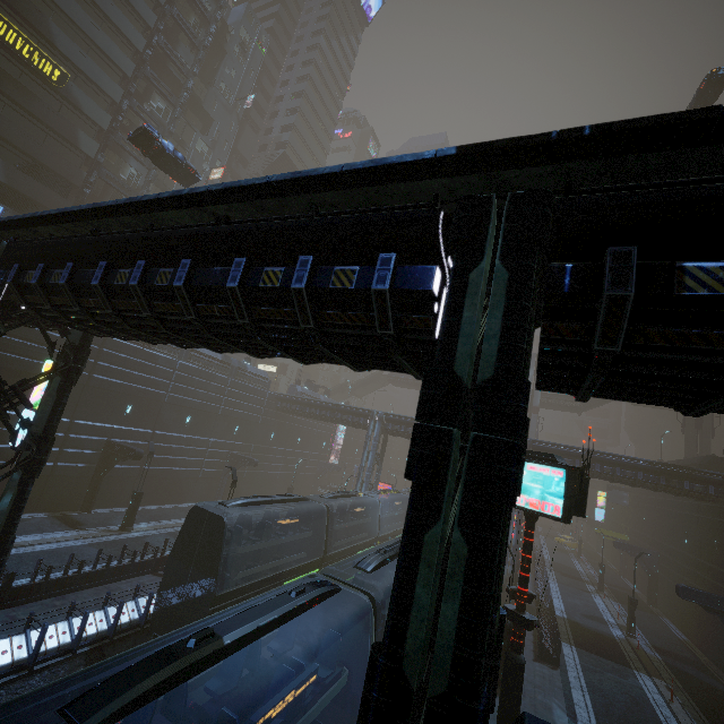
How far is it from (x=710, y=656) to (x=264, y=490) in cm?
3963

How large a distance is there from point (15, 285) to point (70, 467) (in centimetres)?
1998

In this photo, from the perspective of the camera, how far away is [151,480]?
29.5 m

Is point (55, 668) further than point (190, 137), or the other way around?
point (190, 137)

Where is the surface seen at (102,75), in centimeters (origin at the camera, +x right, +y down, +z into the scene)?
(-2266, -2503, 3159)

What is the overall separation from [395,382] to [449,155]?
60.7 meters

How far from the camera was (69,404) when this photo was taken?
23.8 m

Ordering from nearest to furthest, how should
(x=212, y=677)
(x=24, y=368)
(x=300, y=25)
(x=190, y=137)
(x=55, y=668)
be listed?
(x=212, y=677) < (x=55, y=668) < (x=24, y=368) < (x=190, y=137) < (x=300, y=25)

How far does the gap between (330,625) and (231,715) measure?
480 cm

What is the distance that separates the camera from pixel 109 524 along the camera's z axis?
23.7m

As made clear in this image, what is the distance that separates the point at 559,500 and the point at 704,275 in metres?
8.32

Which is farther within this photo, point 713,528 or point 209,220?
point 713,528

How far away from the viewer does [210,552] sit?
13.7m

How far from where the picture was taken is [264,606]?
7.24 meters

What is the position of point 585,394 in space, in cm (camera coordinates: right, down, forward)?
(320, 46, 519)

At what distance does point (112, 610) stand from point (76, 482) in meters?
15.1

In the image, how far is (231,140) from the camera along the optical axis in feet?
157

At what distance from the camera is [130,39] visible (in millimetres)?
33281

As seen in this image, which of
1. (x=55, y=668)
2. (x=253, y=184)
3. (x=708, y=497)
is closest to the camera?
(x=253, y=184)

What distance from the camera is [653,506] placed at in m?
38.4

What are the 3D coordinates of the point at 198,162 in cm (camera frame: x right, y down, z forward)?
(-1990, -2430, 4406)

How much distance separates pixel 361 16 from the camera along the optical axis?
64.6 m

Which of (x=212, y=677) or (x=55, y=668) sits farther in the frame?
(x=55, y=668)
